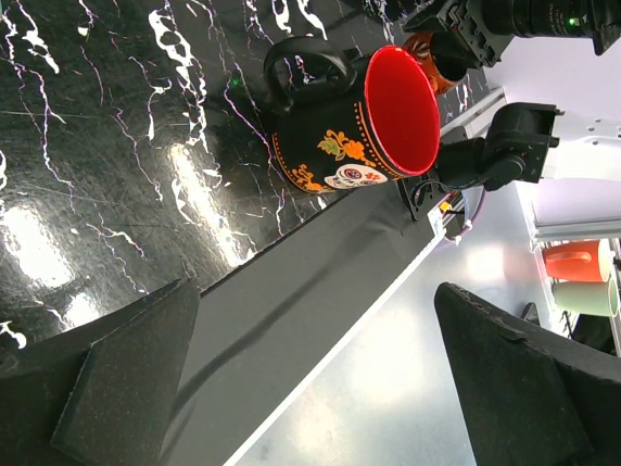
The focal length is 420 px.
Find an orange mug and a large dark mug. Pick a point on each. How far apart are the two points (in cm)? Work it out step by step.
Orange mug: at (584, 261), depth: about 79.6 cm
Large dark mug: at (359, 127), depth: about 31.1 cm
Difference in the image plane: about 48.8 cm
Depth difference = 79.6 - 31.1 = 48.5 cm
Total distance = sqrt(difference in the image plane^2 + depth difference^2) = sqrt(48.8^2 + 48.5^2) = 68.8 cm
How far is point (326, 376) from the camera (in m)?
0.406
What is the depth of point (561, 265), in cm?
83.1
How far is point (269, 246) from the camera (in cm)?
37.4
